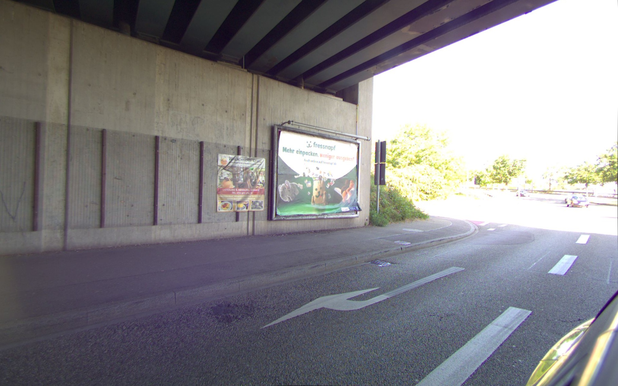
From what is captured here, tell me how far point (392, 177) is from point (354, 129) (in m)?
39.3

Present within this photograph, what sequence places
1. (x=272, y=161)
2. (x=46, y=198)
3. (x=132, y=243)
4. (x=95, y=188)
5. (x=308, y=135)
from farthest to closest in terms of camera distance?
(x=308, y=135) > (x=272, y=161) > (x=132, y=243) > (x=95, y=188) > (x=46, y=198)

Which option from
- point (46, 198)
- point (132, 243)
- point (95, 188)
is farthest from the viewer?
point (132, 243)

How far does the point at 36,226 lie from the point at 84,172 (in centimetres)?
125

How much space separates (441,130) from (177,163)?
60.7 metres

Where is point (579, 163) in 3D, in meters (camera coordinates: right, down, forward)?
(49.89, -4.58, 58.07)

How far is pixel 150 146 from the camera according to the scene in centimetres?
731

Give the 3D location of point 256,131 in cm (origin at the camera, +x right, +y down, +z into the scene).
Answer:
(-139, -158, 915)

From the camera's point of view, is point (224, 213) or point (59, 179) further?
point (224, 213)

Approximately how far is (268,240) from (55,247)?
14.5ft

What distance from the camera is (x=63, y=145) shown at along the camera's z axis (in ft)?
20.7

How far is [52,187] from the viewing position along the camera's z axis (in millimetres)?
6246

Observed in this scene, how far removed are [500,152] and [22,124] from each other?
2372 inches

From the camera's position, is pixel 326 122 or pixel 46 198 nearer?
pixel 46 198

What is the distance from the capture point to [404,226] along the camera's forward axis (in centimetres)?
1232

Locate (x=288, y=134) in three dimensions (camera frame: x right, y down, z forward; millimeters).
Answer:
(-488, -1610, 9789)

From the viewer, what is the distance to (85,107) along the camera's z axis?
6.51 meters

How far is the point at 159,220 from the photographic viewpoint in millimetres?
7468

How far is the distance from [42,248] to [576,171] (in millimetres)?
73638

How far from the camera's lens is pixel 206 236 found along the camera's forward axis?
821cm

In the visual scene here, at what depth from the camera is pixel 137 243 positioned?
7.12 metres

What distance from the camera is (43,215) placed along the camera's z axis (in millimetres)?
6106

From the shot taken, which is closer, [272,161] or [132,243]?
[132,243]
